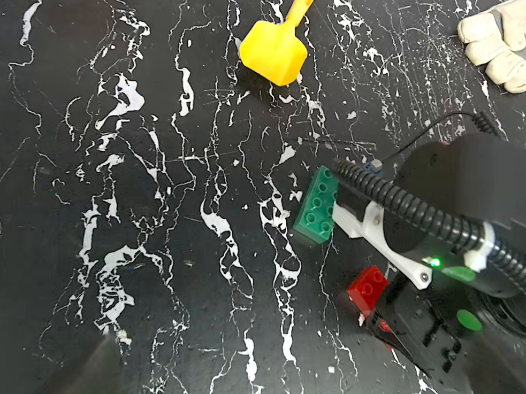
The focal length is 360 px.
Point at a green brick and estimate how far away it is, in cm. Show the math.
Position in the image: (314, 223)
Edges: (310, 239), (330, 172)
Size in the image = √((330 − 310)² + (239 − 172)²) = 70 px
True size ≈ 6.4 cm
Distance from the camera = focal length × true size ÷ size in the image = 360 × 6.4 ÷ 70 = 32.9 cm
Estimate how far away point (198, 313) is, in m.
0.286
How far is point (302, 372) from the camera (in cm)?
29.7
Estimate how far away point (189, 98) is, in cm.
35.5
